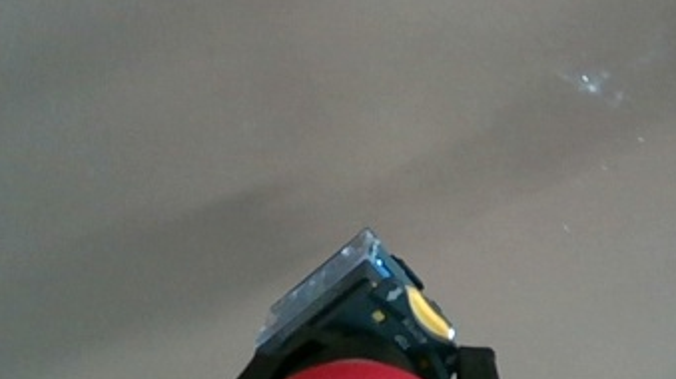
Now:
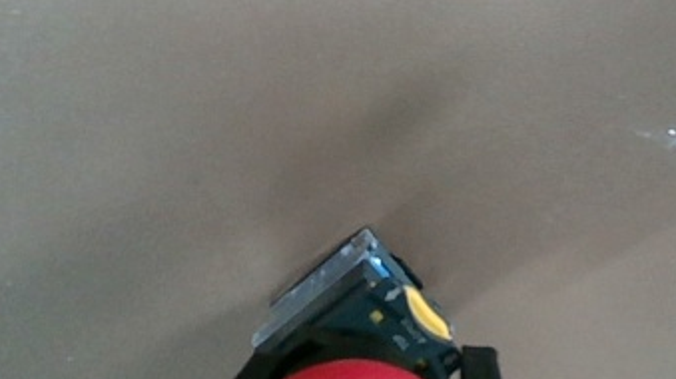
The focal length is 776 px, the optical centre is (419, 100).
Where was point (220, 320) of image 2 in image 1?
[211, 164]
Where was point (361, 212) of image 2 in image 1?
[336, 99]
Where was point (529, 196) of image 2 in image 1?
[466, 108]
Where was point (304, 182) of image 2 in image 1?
[295, 68]
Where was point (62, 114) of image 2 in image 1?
out of view
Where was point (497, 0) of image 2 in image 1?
out of view
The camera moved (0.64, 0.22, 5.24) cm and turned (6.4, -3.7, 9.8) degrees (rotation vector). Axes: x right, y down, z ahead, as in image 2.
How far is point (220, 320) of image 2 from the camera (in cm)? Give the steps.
Same point in image 1: (211, 164)
Lens distortion: small
With the camera's turn undone = (211, 164) rotated by (-6.4, 3.7, -9.8) degrees = (282, 281)
Shift in x = 282 - 220 = 62 px
Pixels from centre = 282 - 419 = -137 px
Depth = (focal length * move right - pixels from centre * move ahead) / shift = (776 * 0.64 - (-137) * 5.24) / 62 = (496.64 - (-717.88)) / 62 = 1214.52 / 62 = 19.6 cm
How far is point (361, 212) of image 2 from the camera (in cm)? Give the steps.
Same point in image 1: (336, 99)
Lens distortion: small
With the camera's turn undone = (336, 99) rotated by (-6.4, 3.7, -9.8) degrees = (394, 195)
Shift in x = 394 - 361 = 33 px
Pixels from centre = 394 - 419 = -25 px
Depth = (focal length * move right - pixels from centre * move ahead) / shift = (776 * 0.64 - (-25) * 5.24) / 33 = (496.64 - (-131)) / 33 = 627.64 / 33 = 19.0 cm
